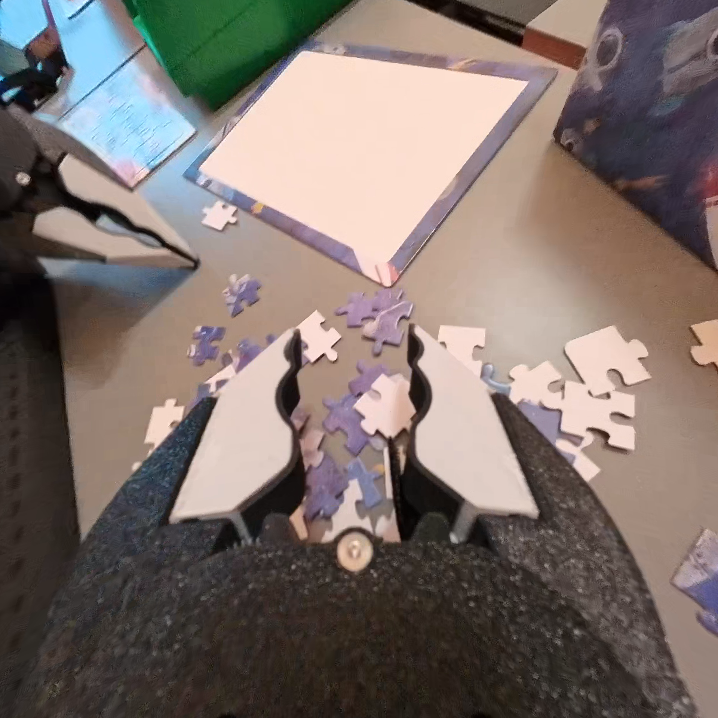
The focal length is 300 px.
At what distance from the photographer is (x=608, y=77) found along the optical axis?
6.54 inches

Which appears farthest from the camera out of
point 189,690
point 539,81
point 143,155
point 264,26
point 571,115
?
point 143,155

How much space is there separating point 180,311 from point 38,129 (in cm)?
14.4

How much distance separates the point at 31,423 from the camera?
0.252m

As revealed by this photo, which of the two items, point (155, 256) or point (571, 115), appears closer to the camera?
point (571, 115)

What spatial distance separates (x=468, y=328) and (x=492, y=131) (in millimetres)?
164

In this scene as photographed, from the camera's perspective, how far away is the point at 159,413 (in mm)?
238

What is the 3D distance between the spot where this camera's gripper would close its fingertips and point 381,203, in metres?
0.141

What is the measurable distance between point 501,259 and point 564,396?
9.4cm

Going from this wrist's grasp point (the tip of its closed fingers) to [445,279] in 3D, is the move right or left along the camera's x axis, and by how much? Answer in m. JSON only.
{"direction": "right", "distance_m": 0.060}

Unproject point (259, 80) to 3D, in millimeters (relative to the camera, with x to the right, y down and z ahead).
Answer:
(-118, -330, 357)

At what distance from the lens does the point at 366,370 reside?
19.7cm

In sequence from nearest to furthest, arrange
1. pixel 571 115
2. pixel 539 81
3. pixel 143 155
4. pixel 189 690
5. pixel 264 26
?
pixel 189 690
pixel 571 115
pixel 539 81
pixel 264 26
pixel 143 155

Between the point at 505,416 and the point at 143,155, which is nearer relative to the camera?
the point at 505,416

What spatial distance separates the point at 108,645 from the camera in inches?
1.65

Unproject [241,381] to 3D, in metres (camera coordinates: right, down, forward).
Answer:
(-0.038, 0.007, 0.097)

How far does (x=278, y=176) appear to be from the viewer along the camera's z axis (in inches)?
11.41

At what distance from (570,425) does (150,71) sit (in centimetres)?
70.2

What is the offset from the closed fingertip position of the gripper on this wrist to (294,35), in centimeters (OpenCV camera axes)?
(-7.3, -35.9, 19.6)

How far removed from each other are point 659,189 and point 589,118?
6.2 centimetres

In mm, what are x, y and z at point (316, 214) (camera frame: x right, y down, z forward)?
(-37, -123, 258)

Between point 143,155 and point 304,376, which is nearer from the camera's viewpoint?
point 304,376

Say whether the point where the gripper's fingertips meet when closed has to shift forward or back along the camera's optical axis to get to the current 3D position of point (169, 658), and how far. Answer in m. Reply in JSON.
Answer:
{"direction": "back", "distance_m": 0.112}

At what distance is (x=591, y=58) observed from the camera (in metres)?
0.170

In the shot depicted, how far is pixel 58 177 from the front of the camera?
0.220 metres

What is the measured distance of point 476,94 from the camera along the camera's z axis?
24.7 centimetres

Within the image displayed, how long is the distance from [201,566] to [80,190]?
29.3 cm
